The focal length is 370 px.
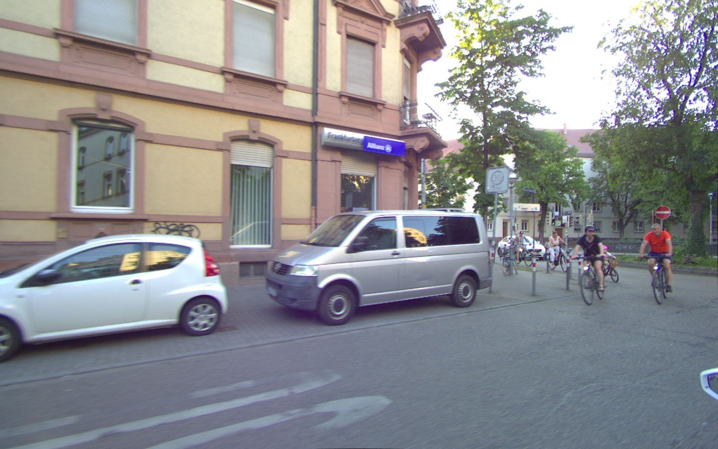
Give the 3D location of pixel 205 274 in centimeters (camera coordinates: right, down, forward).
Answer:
(-238, 69, 562)

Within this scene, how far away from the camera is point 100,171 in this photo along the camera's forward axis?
1242 centimetres

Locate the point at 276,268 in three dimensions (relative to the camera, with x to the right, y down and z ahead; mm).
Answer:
(-1525, 714, 6548)

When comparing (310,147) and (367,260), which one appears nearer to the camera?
(367,260)

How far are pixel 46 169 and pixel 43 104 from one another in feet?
4.34

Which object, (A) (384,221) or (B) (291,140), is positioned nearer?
(A) (384,221)

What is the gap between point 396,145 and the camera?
1188 cm

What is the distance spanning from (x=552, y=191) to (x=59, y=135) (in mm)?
49647

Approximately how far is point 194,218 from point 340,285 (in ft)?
16.8

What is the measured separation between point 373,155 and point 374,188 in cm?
106

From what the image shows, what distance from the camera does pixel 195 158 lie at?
9.35 m

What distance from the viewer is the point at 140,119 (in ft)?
28.6

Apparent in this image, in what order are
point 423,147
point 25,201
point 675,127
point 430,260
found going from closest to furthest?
1. point 430,260
2. point 25,201
3. point 423,147
4. point 675,127

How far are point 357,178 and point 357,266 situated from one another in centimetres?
1089

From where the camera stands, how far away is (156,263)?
525 cm

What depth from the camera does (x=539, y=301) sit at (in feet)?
25.8

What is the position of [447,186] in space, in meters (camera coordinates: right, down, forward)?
(4.84, -2.19, 20.75)

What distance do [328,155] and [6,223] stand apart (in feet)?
24.6

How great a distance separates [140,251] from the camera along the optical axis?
202 inches

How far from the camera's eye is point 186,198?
925cm

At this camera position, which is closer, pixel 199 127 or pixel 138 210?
pixel 138 210

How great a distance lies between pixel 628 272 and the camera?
13720 millimetres

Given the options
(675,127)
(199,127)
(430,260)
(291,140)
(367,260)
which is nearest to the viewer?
(367,260)
